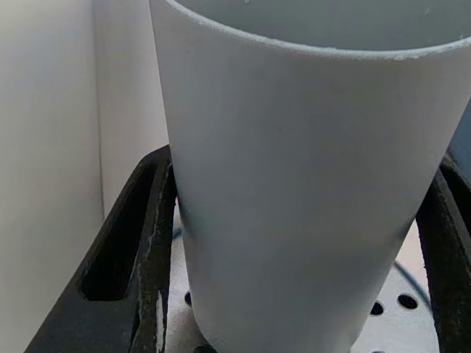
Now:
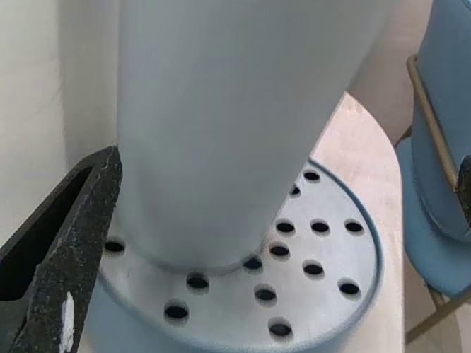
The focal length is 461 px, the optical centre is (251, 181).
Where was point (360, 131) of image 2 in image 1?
hidden
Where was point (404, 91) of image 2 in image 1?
hidden
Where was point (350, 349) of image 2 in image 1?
out of view
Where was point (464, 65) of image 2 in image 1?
out of view
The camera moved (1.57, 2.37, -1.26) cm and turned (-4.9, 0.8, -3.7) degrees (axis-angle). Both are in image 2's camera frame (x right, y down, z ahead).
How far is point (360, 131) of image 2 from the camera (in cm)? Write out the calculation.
In image 1: hidden, so can't triangulate
Depth by eye ≈ 38.5 cm
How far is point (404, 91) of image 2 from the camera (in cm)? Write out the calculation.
In image 1: hidden, so can't triangulate
Depth by eye ≈ 124.7 cm
